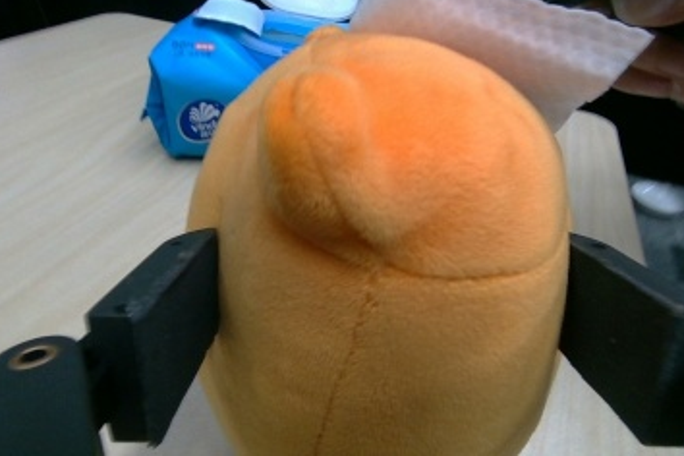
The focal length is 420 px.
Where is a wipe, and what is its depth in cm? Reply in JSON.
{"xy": [559, 49], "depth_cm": 7.5}
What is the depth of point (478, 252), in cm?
6.5
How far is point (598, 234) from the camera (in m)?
0.255
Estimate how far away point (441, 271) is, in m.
0.065
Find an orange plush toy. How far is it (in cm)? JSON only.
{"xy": [379, 194], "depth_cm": 6.2}
